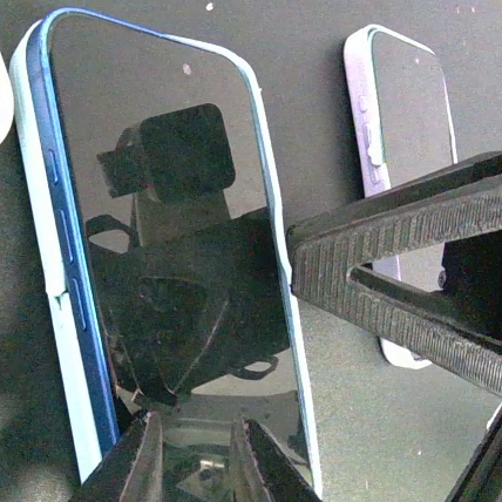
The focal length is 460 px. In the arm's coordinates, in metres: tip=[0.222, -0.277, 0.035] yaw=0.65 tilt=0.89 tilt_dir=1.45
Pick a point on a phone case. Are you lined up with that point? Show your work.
Phone case: at (359, 61)
Going straight down, the gripper lands at: (162, 435)
Error right in the picture ≈ 0.101 m
Error up in the picture ≈ 0.139 m
Picture right, in the arm's axes = (cos(yaw), sin(yaw)) = (cos(0.65), sin(0.65)) = (0.796, 0.605)
Picture up, in the arm's axes = (-sin(yaw), cos(yaw)) = (-0.605, 0.796)
Move = error right × picture right + error up × picture up = 0.101 × (0.796, 0.605) + 0.139 × (-0.605, 0.796) = (-0.004, 0.172) m
New position = tip + move = (0.222, -0.277) + (-0.004, 0.172) = (0.218, -0.105) m
Length of the move = √((-0.004)² + 0.172²) = 0.172 m
Lined up (within 0.02 m)? 0.172 ≥ 0.02, so no
